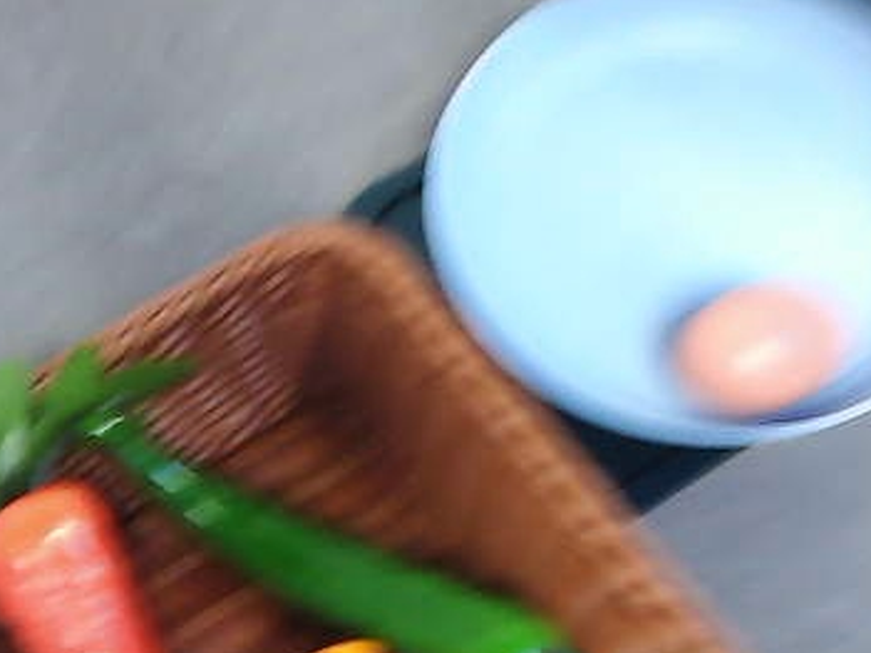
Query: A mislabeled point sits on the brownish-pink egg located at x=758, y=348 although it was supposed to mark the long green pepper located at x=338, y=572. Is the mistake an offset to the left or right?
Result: right
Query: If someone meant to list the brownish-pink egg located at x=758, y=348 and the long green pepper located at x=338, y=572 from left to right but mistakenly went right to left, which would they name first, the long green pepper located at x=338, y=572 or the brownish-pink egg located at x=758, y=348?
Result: the brownish-pink egg
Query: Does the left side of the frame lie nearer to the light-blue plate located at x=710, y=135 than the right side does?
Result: no
